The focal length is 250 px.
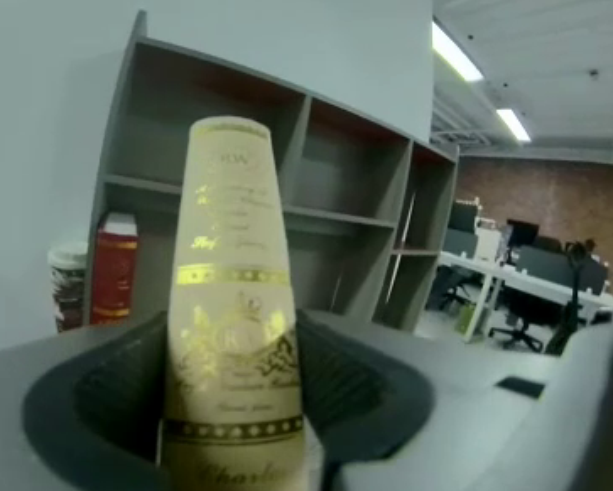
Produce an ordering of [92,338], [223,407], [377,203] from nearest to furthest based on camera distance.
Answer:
1. [92,338]
2. [223,407]
3. [377,203]

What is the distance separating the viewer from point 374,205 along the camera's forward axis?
0.669m

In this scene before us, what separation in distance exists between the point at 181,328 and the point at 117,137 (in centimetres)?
35.6

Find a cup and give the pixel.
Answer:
[68,282]

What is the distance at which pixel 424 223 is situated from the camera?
81.8cm

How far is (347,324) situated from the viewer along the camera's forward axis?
0.107 m

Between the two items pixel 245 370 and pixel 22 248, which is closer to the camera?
pixel 245 370

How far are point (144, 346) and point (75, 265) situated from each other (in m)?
0.389

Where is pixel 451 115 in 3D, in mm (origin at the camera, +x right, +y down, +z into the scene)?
(2488, -1962, 3760)

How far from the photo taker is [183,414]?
3.53 inches

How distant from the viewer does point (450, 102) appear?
332.3 centimetres

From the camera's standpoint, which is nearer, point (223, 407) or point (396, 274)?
point (223, 407)

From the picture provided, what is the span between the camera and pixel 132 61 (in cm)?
24.4

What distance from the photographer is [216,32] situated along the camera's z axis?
382mm

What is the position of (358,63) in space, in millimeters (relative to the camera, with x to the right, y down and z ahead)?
(173, -492, 610)

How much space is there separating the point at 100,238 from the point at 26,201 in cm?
26.9

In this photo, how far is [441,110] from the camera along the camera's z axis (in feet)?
11.949

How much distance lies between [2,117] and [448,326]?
353.8cm
